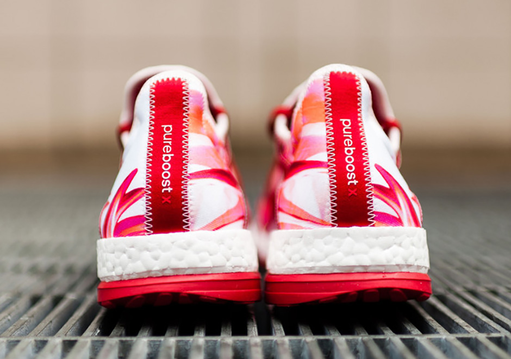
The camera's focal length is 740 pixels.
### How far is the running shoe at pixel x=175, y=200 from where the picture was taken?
Depth: 0.334 m.

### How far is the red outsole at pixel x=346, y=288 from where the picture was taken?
Depth: 0.322 m.

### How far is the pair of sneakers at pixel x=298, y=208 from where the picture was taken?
Depth: 0.342 m.

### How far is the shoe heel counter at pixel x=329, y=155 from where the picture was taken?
Depth: 0.341 m.

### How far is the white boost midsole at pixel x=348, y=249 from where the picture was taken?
Depth: 0.327 m.

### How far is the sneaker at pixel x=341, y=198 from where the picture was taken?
Depth: 0.334 m.

